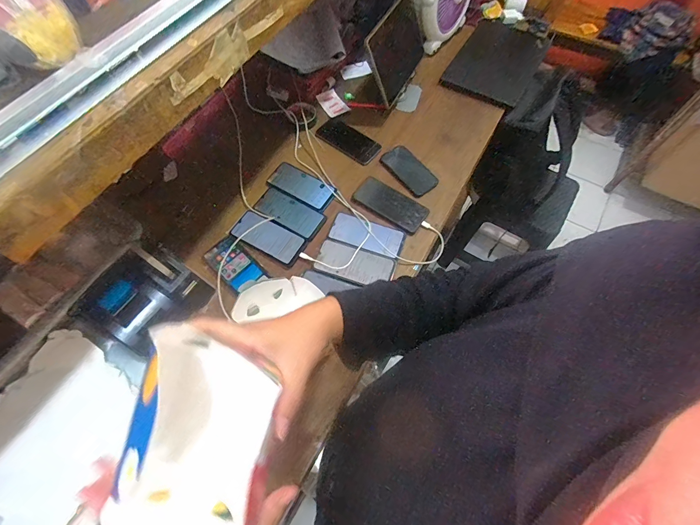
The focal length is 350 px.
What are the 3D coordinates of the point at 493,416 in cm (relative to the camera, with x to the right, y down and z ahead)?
(14.4, 15.5, 34.9)

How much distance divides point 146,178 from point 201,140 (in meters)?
0.138

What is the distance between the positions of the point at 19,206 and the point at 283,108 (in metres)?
0.614

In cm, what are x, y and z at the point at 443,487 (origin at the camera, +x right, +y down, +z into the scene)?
(9.3, 22.4, 34.6)

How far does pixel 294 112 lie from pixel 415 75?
33.9 cm

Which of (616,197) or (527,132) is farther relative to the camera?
(616,197)

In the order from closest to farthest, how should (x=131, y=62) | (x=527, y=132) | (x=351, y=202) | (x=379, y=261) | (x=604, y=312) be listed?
(x=604, y=312)
(x=131, y=62)
(x=379, y=261)
(x=351, y=202)
(x=527, y=132)

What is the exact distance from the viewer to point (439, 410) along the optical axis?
1.207 ft

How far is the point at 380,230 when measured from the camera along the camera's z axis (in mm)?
761

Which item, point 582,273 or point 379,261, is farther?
point 379,261

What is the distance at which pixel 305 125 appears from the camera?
0.852 m

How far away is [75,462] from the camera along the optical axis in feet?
1.800

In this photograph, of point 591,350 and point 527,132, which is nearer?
point 591,350

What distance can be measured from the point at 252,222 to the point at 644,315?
2.227 ft

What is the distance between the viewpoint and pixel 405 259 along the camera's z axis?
0.745m

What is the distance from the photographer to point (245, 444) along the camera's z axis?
0.304 metres

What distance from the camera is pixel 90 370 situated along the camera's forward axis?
60.2 cm

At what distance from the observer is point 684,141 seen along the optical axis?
1.259 m

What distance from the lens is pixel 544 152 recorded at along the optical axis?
1.052 meters

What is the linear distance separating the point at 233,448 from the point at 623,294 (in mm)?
342

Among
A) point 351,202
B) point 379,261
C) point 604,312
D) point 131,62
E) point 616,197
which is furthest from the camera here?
point 616,197

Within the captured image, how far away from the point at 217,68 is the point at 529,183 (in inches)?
39.20

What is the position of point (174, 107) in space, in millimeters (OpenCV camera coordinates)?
(-224, -198, 443)
